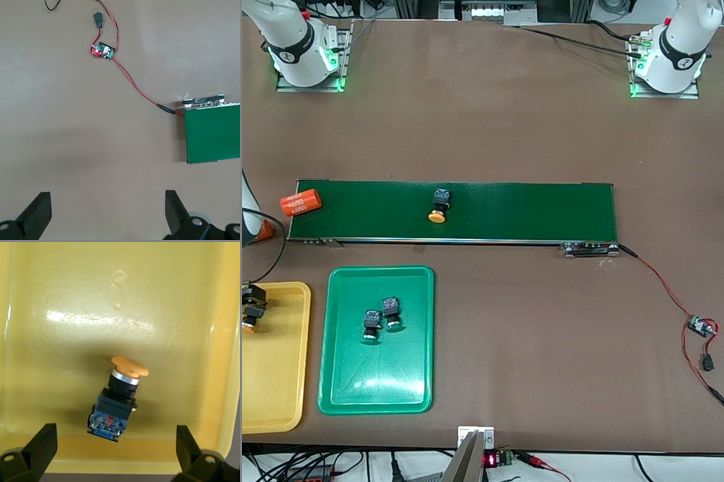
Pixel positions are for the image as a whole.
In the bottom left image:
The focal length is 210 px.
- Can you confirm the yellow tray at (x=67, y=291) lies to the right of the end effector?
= no
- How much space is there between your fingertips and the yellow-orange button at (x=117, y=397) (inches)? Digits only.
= 1.6
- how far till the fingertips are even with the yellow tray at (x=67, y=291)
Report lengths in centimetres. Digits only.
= 5.9
